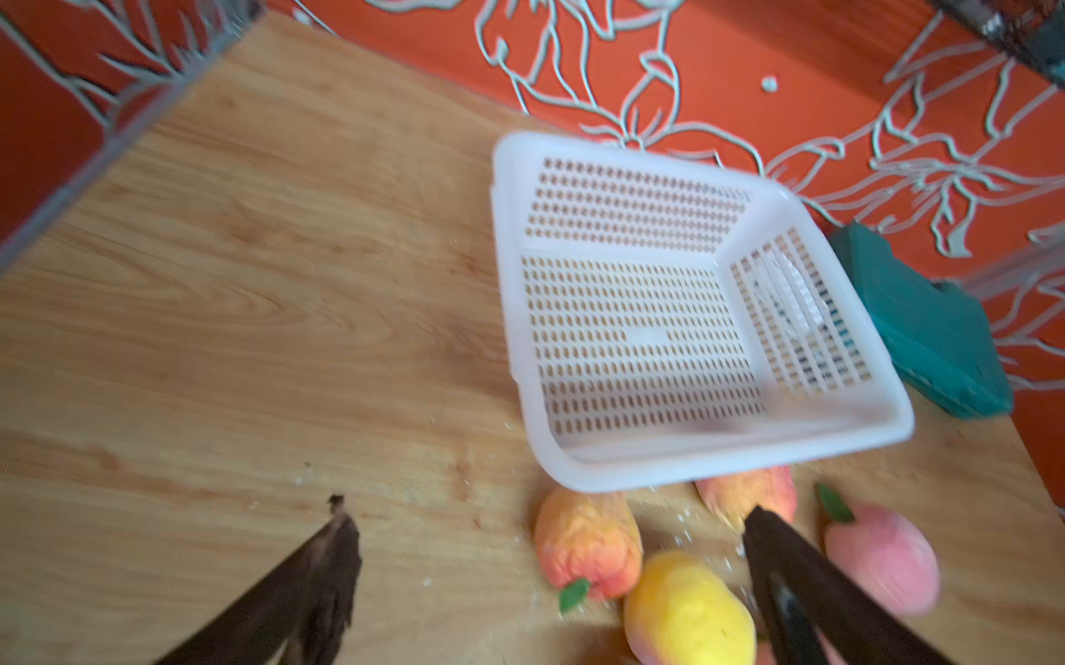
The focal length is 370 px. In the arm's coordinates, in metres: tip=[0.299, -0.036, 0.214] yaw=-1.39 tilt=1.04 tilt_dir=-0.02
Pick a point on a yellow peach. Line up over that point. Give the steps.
Yellow peach: pixel (686, 610)
Where the gripper would land: (446, 549)
Offset right in the image ~ 0.142 m
Offset up in the image ~ -0.031 m
Image right, in the arm's axes = (cos(yaw), sin(yaw)) = (cos(-1.39), sin(-1.39)) = (0.180, -0.984)
Image up, in the arm's axes = (-sin(yaw), cos(yaw)) = (0.984, 0.180)
Move = offset right * image right + offset up * image up = 0.142 * (0.180, -0.984) + (-0.031) * (0.984, 0.180) = (-0.005, -0.145) m
Target = tip + move = (0.299, -0.036) + (-0.005, -0.145) = (0.294, -0.181) m
Distance to move = sqrt((-0.005)**2 + (-0.145)**2) = 0.145 m
Lined up before the move (within 0.02 m)? 0.145 >= 0.02, so no
